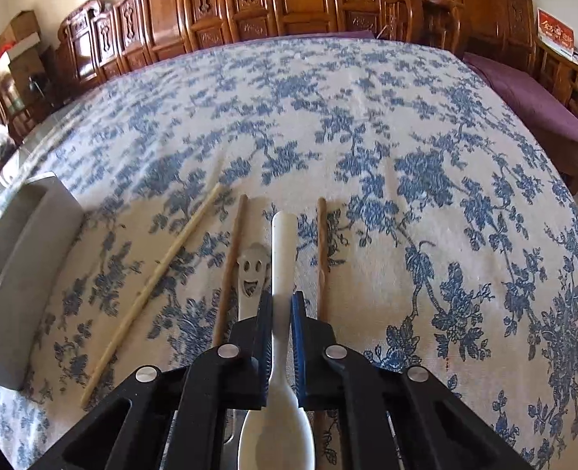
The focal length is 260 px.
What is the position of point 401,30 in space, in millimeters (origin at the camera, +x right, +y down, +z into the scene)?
(329, -586, 536)

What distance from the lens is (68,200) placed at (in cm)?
18.3

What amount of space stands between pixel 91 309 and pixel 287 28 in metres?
1.231

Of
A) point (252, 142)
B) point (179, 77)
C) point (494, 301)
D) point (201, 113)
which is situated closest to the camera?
point (494, 301)

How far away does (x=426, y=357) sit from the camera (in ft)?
0.364

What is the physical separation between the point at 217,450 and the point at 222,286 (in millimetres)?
109

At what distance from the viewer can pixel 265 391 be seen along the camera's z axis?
69 millimetres

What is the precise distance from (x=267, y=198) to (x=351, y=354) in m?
0.131

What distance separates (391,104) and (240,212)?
208 millimetres

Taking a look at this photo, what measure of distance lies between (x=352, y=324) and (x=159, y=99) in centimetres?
42.6

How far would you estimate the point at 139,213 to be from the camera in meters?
0.196

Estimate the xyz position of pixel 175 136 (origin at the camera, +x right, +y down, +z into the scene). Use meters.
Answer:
(-0.127, -0.111, 0.263)

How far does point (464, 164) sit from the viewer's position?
18.7 cm

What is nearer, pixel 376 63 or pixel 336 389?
pixel 336 389

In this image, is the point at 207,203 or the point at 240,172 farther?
the point at 240,172

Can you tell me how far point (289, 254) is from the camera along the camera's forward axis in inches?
5.26

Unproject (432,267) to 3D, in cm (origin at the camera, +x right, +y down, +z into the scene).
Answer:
(8.5, 1.9, 13.9)

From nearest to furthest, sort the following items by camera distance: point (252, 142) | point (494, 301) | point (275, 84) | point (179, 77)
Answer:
point (494, 301) < point (252, 142) < point (275, 84) < point (179, 77)

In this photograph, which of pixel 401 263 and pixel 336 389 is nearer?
pixel 336 389

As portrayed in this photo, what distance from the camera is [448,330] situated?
0.117m

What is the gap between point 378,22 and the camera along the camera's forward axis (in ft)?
2.638

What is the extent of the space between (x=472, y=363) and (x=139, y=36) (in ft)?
5.568

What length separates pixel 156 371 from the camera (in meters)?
0.066
